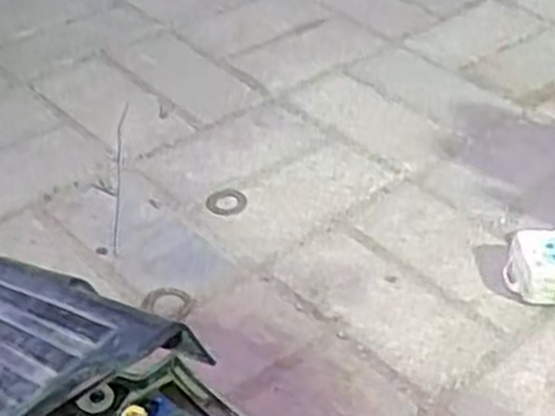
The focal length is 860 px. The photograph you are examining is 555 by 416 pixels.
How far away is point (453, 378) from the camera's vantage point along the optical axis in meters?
0.66

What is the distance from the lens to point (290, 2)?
116.5 cm

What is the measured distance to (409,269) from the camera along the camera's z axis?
0.75m

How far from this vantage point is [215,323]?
2.283 feet

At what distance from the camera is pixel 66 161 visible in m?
0.85

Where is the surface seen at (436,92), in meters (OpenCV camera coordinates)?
(0.182, -0.131, 0.986)

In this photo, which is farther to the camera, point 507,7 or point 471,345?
point 507,7

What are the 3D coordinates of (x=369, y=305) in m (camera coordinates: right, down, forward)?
(0.077, 0.081, 0.714)

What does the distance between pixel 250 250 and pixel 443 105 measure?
0.33 metres

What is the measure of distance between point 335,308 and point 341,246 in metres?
0.08

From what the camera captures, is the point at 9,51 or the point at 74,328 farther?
the point at 9,51

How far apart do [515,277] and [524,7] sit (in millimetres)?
605

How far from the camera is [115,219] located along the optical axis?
790mm

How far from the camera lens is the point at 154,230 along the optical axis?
0.78 meters

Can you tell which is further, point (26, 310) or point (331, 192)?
point (331, 192)

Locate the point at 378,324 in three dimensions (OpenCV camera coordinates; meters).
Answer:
(0.082, 0.095, 0.699)

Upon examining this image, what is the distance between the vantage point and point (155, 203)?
809 millimetres

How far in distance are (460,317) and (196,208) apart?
10.49 inches

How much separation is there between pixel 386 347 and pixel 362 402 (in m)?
0.06

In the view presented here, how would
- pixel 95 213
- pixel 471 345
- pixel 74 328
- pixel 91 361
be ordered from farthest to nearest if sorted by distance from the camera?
pixel 95 213 > pixel 471 345 > pixel 74 328 > pixel 91 361

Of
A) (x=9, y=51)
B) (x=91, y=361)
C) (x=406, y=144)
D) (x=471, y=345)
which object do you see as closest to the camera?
(x=91, y=361)

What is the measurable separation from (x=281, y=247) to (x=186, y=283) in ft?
0.30

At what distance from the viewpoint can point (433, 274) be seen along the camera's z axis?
2.452ft
